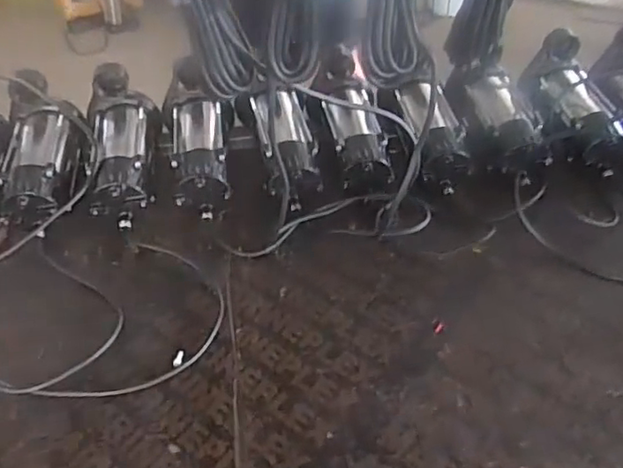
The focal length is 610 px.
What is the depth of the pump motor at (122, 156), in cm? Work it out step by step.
Edges: (122, 64), (122, 230)
True span ≈ 26.9 cm
Span in the image = 230 − 64 = 166 px
Distance from the camera = focal length × true span / span in the image = 610 × 26.9 / 166 = 98.8 cm
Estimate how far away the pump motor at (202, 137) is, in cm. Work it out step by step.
Edges: (193, 57), (193, 208)
True span ≈ 25.2 cm
Span in the image = 208 − 57 = 151 px
Distance from the camera = focal length × true span / span in the image = 610 × 25.2 / 151 = 101.8 cm
